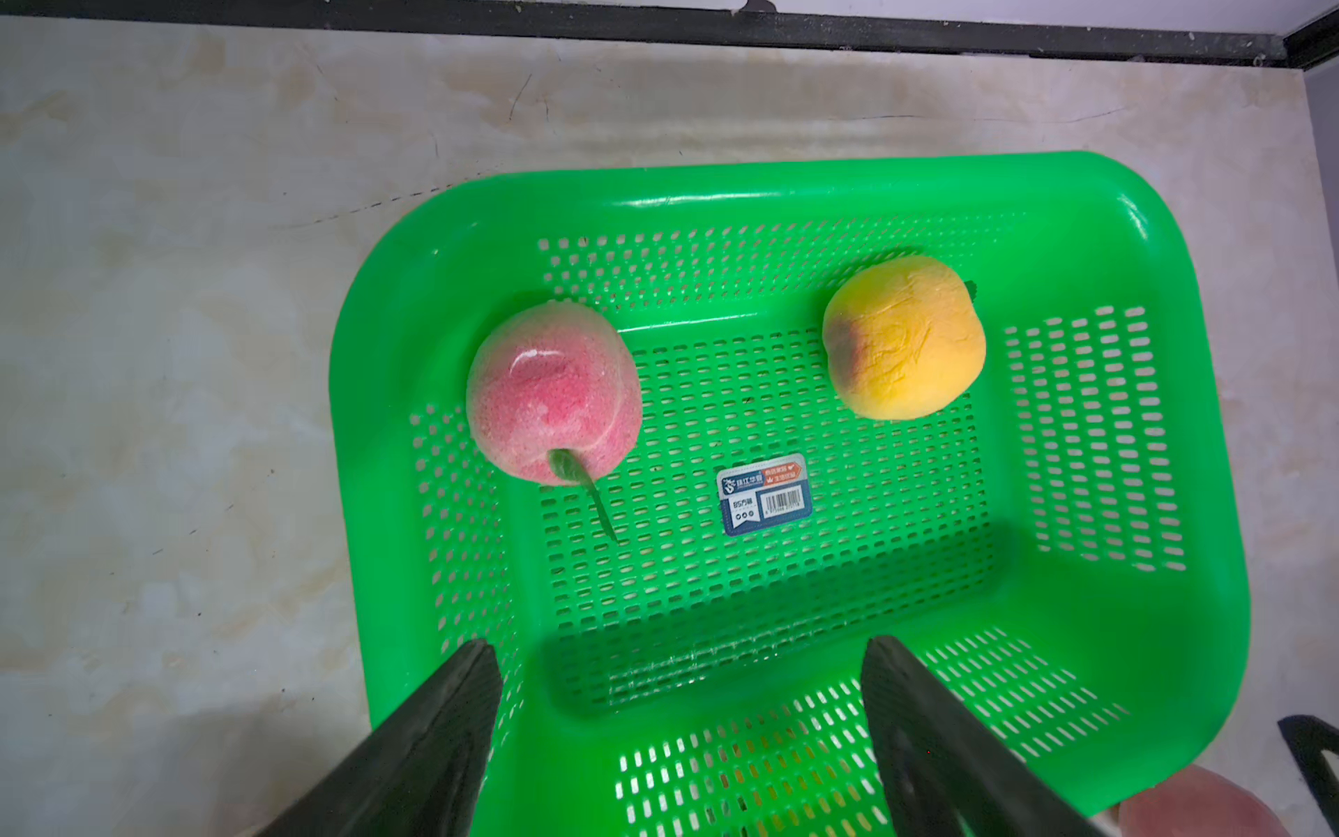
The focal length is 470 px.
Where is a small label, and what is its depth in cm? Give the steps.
Pixel: (764, 489)
Edge pixels: (721, 504), (809, 485)
Size in pixels = √((809 − 721)² + (504 − 485)²) = 90 px
Actual size ≈ 5.3 cm
Depth = focal length × actual size ÷ size in pixels = 470 × 5.3 ÷ 90 = 27.7 cm
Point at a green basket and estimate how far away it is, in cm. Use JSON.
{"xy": [1020, 530], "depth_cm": 29.8}
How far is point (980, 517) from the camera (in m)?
0.29
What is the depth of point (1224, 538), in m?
0.22
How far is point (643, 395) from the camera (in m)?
0.25
